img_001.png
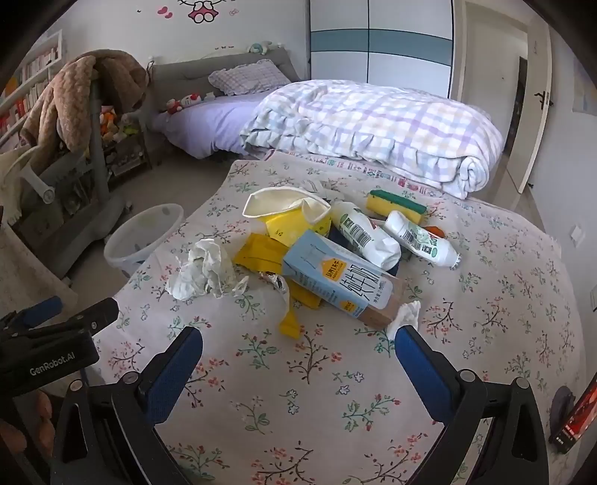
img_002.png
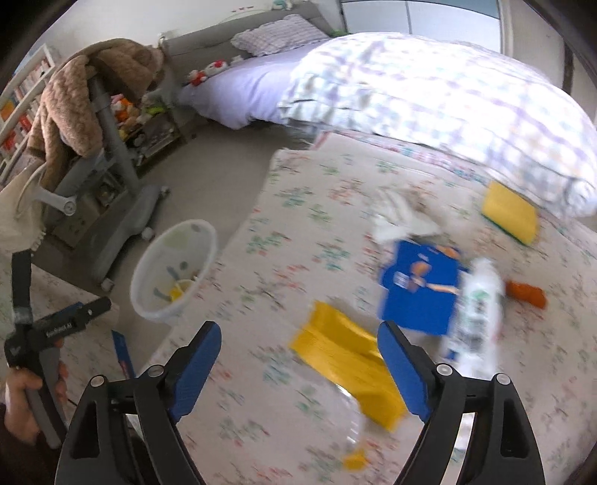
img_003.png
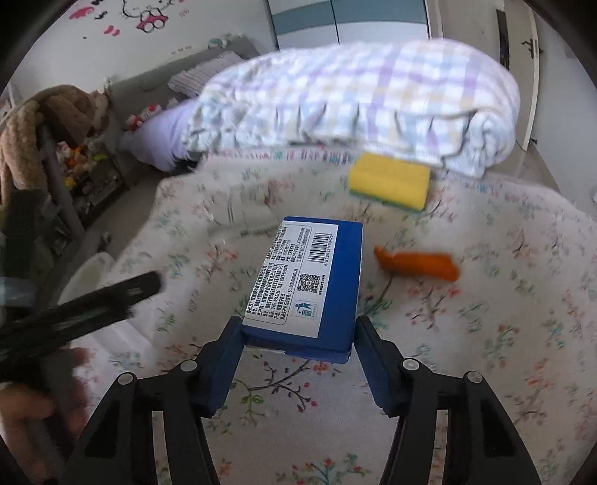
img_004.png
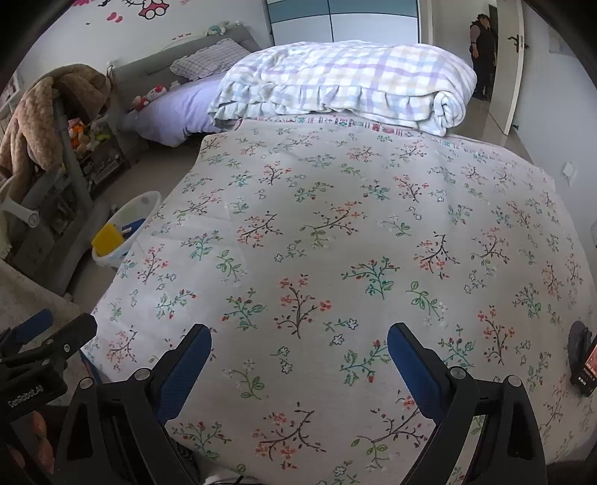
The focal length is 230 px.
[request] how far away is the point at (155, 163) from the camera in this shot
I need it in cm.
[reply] 120.4 cm.
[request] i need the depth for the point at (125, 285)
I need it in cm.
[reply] 23.9 cm.
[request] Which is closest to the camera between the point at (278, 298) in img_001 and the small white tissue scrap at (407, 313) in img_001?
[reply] The small white tissue scrap at (407, 313) in img_001.
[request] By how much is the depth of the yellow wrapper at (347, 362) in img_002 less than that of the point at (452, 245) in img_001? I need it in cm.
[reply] 12.0 cm.
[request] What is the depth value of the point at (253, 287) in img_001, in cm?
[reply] 26.2 cm.
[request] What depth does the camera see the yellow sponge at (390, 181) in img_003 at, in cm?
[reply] 21.5 cm.
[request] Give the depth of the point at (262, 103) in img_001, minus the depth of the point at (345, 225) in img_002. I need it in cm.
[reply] 30.2 cm.
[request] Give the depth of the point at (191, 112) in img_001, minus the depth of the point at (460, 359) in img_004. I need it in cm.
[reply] 82.0 cm.
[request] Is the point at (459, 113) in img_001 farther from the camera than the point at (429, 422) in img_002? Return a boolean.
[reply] True
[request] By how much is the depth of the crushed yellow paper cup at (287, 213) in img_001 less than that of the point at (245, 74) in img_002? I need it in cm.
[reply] 37.7 cm.
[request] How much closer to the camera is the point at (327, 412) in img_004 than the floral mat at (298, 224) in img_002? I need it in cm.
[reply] 14.0 cm.
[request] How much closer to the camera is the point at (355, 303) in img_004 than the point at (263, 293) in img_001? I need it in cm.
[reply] 5.9 cm.
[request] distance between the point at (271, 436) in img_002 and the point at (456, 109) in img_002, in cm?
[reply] 45.7 cm.
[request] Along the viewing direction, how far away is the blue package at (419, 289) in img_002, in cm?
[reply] 19.2 cm.
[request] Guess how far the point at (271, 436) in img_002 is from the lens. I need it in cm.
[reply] 16.7 cm.
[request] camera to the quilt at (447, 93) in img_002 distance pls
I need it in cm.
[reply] 21.7 cm.
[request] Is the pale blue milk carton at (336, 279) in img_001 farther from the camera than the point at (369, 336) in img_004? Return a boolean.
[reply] True
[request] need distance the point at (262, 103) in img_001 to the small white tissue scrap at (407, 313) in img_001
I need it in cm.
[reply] 68.7 cm.
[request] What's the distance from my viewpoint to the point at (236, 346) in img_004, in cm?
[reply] 18.6 cm.
